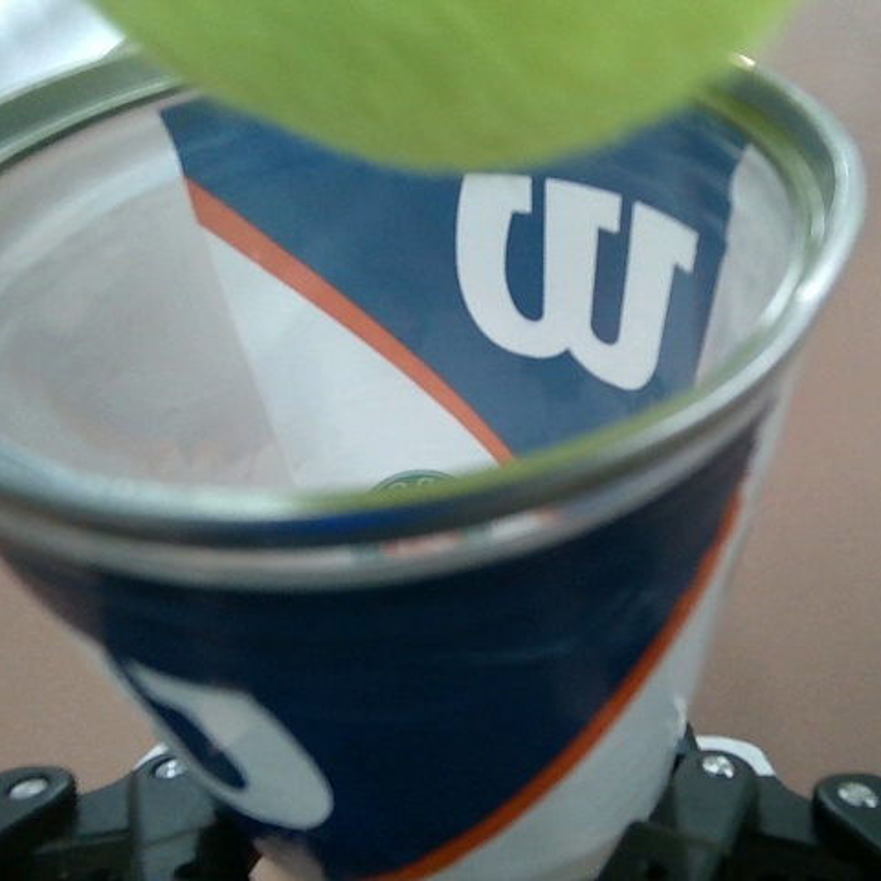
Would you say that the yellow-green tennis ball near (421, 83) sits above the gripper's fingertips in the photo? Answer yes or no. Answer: Yes.
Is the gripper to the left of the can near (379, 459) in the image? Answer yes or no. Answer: No
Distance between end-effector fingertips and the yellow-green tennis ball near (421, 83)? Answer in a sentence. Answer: The straight-line distance between the gripper tips and the yellow-green tennis ball near (421, 83) is 13.2 cm.
